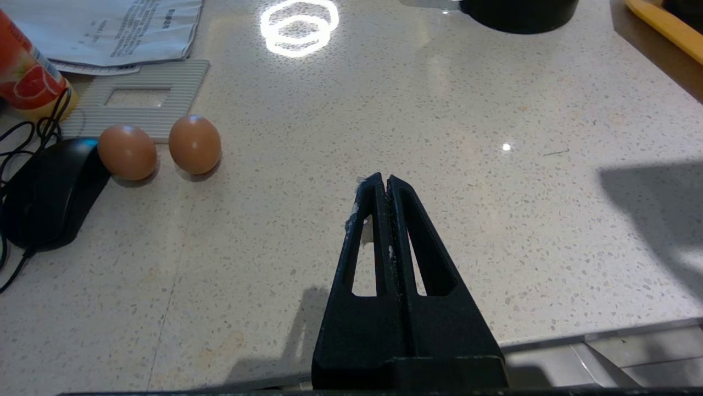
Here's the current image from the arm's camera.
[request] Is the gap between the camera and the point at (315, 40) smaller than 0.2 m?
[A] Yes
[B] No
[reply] B
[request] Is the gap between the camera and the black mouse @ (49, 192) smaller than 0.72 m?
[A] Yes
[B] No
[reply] A
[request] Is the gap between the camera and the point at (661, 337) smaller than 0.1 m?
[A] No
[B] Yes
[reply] A
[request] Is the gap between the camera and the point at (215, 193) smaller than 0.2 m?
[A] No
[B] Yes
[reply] A
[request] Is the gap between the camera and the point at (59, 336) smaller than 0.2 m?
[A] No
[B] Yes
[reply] A
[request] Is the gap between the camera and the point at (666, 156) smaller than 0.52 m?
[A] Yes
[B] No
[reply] A
